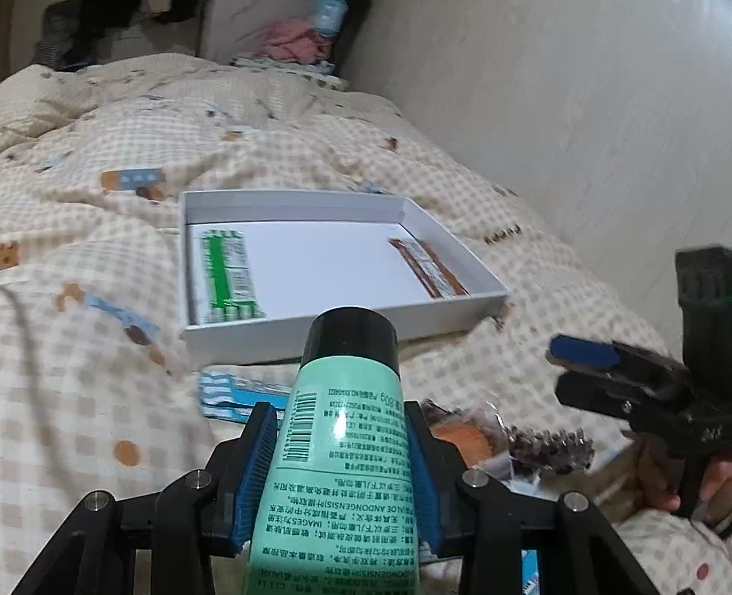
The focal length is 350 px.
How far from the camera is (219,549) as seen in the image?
57mm

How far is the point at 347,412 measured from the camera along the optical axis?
0.092 m

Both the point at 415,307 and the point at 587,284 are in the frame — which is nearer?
the point at 415,307

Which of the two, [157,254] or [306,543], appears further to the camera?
[157,254]

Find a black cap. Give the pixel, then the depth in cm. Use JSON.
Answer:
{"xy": [352, 336], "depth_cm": 10.8}

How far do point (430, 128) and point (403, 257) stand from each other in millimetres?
857

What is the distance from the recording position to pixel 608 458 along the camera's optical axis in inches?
7.13

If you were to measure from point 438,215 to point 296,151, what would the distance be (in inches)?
7.84

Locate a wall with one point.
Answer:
[602, 104]

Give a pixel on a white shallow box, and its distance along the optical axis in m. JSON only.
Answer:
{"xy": [320, 262], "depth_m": 0.328}

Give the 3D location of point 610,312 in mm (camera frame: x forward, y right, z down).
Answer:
(267, 224, 9)

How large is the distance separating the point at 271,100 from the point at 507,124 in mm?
594

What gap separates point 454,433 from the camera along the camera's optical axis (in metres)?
0.180

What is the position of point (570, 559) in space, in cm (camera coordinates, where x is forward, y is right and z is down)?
(4.8, 4.4, 5.2)

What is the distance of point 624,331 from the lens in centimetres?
24.9

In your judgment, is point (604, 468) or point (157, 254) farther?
point (157, 254)

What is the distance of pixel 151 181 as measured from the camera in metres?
0.301

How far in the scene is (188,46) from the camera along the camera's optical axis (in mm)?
1736

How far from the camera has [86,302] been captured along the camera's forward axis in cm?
14.4

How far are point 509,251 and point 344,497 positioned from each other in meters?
0.323
